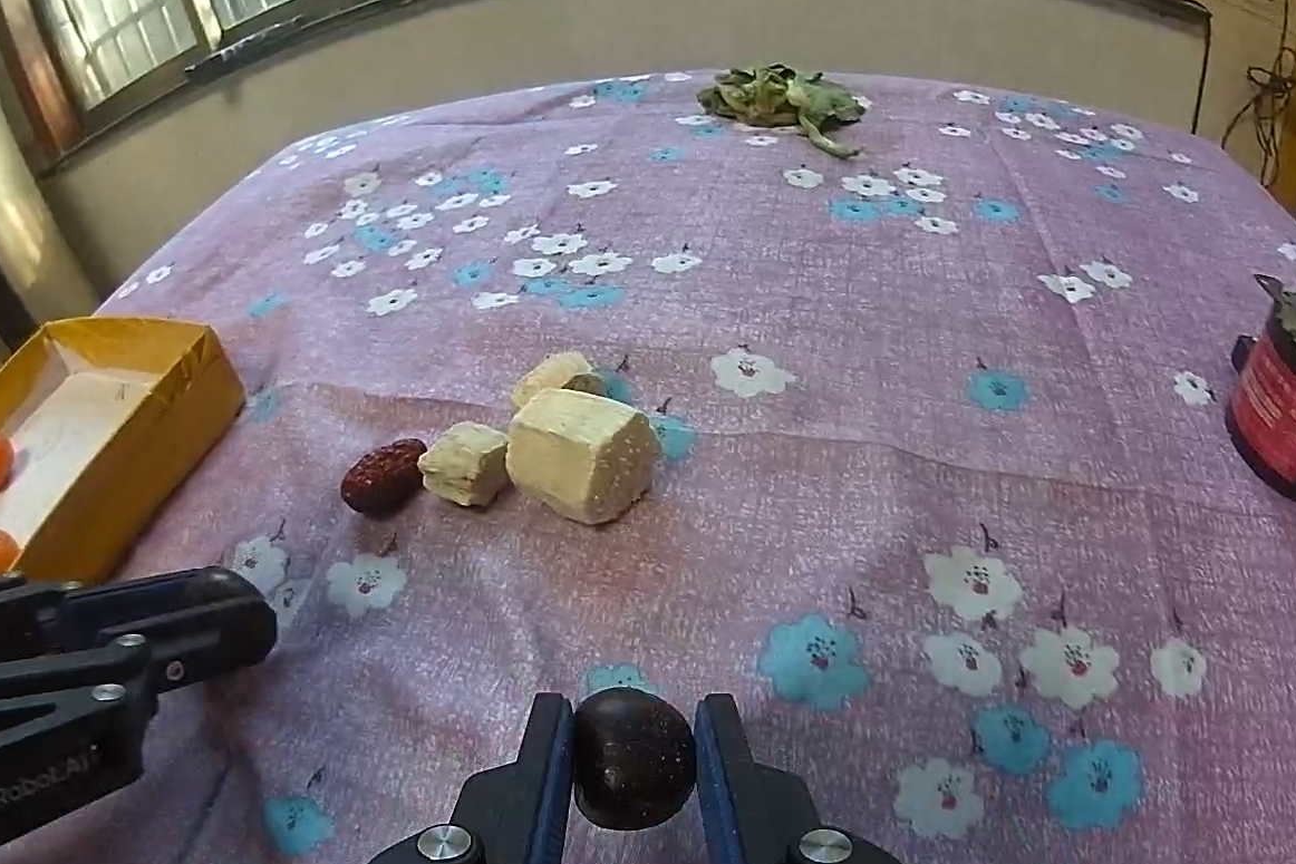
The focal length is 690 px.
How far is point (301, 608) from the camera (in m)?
0.190
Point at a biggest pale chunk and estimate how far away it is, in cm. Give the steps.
Location: (584, 454)
Endpoints: (509, 432), (651, 479)
Apparent size = √((651 - 509)² + (479 - 432)²) = 150 px
Real size ≈ 4.1 cm
Depth = focal length × real size / apparent size = 690 × 4.1 / 150 = 18.9 cm
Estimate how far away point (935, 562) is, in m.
0.167
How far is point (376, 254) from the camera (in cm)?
34.1
